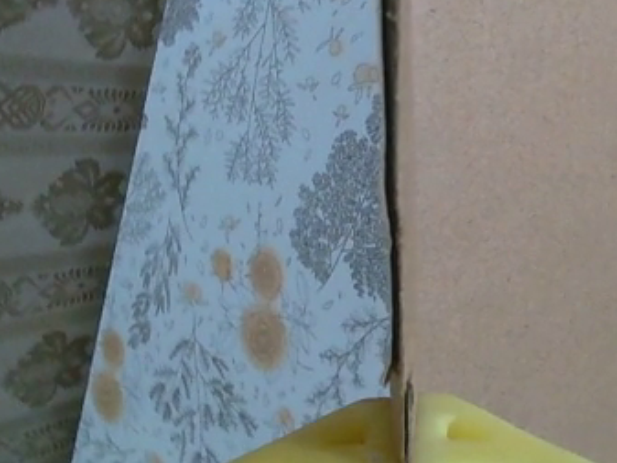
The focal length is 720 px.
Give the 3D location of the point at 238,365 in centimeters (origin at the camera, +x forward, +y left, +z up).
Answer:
(48.0, 4.4, -8.6)

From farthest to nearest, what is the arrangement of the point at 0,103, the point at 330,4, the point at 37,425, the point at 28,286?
the point at 37,425 > the point at 28,286 > the point at 0,103 > the point at 330,4

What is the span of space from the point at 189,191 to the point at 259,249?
7.2cm

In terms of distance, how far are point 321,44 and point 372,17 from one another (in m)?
0.039

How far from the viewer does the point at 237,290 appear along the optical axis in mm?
474

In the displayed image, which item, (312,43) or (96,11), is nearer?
(312,43)

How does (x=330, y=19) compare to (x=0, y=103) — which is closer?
(x=330, y=19)

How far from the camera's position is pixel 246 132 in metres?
0.453

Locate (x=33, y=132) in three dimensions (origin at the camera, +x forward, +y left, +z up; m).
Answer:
(0.485, 0.178, 0.065)

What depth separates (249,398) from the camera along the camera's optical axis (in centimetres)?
47.7

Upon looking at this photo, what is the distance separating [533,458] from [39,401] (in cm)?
58.4

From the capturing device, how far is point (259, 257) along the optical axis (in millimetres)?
458

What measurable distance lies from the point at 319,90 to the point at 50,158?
204mm

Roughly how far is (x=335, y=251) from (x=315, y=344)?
60 millimetres

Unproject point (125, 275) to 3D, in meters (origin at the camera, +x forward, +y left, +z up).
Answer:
(0.549, 0.133, -0.031)

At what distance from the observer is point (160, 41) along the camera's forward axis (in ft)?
1.625

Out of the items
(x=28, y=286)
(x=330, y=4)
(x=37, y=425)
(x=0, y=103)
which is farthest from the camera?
(x=37, y=425)

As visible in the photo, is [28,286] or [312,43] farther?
[28,286]

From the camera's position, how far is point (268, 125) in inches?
17.30

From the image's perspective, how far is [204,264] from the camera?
1.610ft

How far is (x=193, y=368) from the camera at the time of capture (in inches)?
20.11

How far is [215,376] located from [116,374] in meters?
0.110

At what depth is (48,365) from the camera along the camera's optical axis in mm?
585
